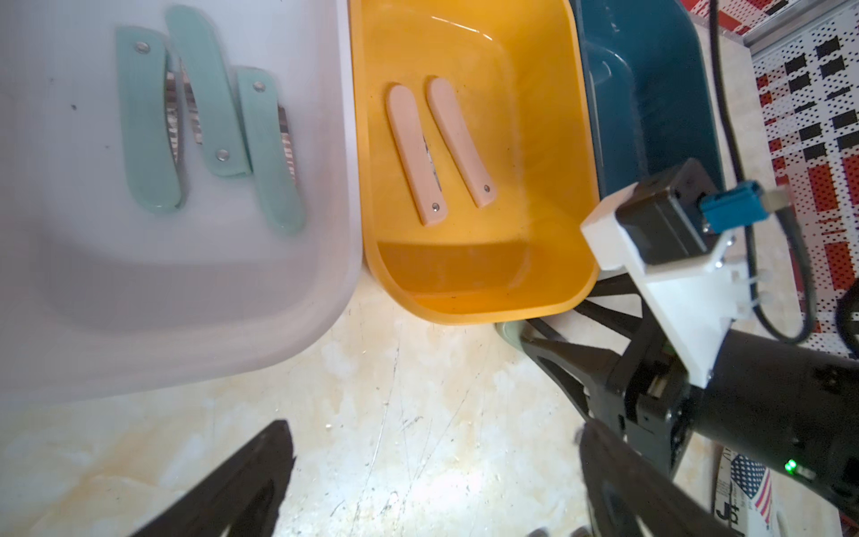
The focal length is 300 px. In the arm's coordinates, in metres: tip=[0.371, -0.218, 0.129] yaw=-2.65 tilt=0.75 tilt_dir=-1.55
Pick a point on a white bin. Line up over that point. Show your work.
White bin: pixel (186, 278)
Where the gripper would land: (364, 377)
Gap right in the image ≈ -0.101 m
Gap up in the image ≈ 0.057 m
Image right, in the arm's axes = (cos(yaw), sin(yaw)) = (cos(-2.65), sin(-2.65)) = (-0.882, -0.472)
Image up, in the arm's axes = (-sin(yaw), cos(yaw)) = (0.472, -0.882)
Move = gap right * image right + gap up * image up = -0.101 * (-0.882, -0.472) + 0.057 * (0.472, -0.882) = (0.116, -0.003) m
Target = tip + move = (0.371, -0.218) + (0.116, -0.003) = (0.487, -0.221) m
Length of the move = sqrt(0.116^2 + (-0.003)^2) = 0.116 m
Lined up before the move (within 0.02 m)? 0.116 >= 0.02, so no
